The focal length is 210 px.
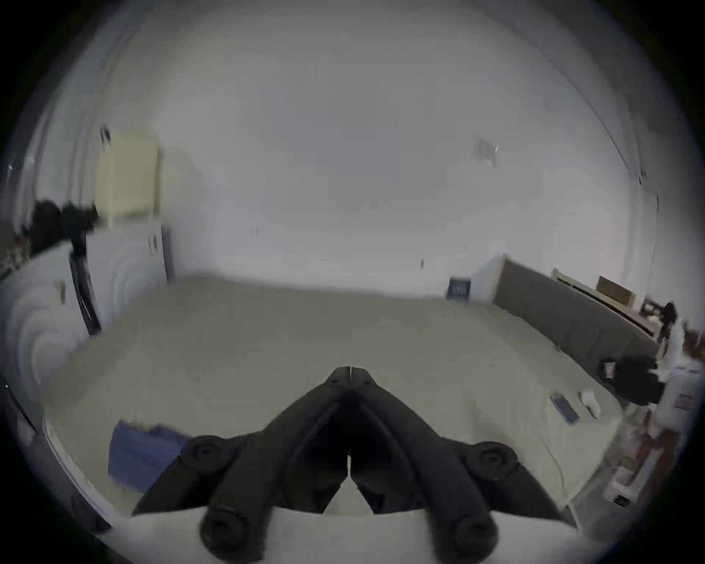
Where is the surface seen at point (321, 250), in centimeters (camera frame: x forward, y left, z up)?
(111.9, 17.4, 17.8)

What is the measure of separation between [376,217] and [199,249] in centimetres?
107.8

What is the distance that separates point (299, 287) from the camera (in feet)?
3.857

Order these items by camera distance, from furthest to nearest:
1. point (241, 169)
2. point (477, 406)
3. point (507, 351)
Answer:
1. point (241, 169)
2. point (507, 351)
3. point (477, 406)

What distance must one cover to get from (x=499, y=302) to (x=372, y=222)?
0.975 m

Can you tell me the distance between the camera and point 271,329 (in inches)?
27.53

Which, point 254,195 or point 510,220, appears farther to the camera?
point 510,220

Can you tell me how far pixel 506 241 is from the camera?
120.6 centimetres

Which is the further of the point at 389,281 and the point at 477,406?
the point at 389,281

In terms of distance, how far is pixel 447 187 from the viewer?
106.0cm

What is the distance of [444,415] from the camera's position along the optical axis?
421 mm

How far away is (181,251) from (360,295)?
46.08 inches

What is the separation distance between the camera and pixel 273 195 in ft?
3.261

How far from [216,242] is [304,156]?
69.5cm

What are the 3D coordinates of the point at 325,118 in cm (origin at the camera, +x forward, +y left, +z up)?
(86.7, 14.6, 86.7)

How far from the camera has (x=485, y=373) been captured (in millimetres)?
568

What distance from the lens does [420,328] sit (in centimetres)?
85.1

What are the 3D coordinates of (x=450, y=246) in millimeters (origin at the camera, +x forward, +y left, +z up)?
(1185, -600, 222)

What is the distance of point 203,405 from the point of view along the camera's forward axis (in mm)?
344

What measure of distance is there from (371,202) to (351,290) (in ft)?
1.660

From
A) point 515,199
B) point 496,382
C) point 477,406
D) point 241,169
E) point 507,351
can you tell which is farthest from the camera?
point 515,199

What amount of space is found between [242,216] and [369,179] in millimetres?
720
